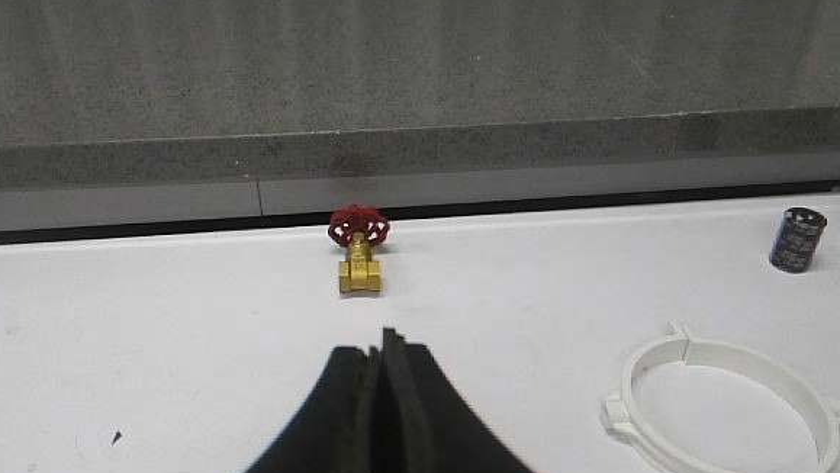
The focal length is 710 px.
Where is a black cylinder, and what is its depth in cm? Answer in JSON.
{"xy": [803, 224], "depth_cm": 54.3}
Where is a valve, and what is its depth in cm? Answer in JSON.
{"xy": [357, 228], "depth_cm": 59.6}
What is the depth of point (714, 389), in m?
0.481
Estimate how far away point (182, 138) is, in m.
0.588
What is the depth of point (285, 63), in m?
0.718
